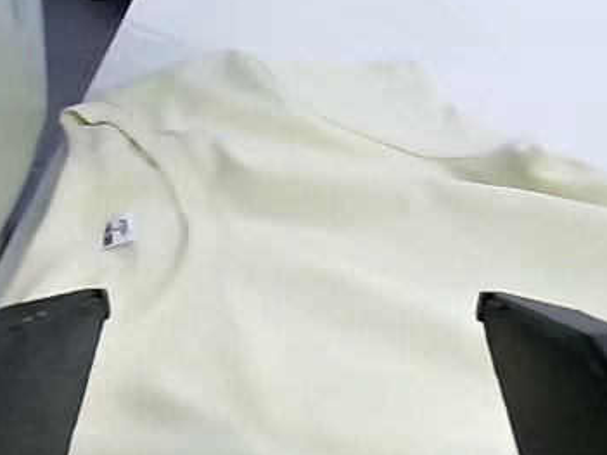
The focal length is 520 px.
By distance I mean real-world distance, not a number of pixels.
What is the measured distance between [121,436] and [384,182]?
18.5 centimetres

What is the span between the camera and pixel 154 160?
276 millimetres

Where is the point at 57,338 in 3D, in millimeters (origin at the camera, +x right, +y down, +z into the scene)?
(-39, 18, 82)

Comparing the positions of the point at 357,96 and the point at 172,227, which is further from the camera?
the point at 357,96

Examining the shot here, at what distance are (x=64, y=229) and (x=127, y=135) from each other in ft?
0.235

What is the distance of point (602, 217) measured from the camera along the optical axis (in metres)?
0.297

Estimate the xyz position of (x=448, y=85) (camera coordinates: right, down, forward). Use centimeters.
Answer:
(10.0, -9.7, 37.2)

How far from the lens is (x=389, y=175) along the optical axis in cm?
29.7

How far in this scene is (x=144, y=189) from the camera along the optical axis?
261 millimetres

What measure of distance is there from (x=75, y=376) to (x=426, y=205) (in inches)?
8.90

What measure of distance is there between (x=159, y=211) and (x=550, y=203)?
21.1 cm

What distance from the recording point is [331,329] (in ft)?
0.729

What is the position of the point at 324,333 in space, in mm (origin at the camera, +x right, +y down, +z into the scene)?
(9, 45, 221)

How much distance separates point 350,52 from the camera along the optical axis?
38.5 centimetres

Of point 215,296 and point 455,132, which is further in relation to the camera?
point 455,132

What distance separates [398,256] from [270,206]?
69mm

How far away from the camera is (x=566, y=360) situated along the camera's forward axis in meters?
0.073

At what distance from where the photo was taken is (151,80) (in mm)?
321

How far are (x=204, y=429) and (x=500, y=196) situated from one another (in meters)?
0.201

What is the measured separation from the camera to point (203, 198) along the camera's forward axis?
262mm

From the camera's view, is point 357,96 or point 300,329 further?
point 357,96
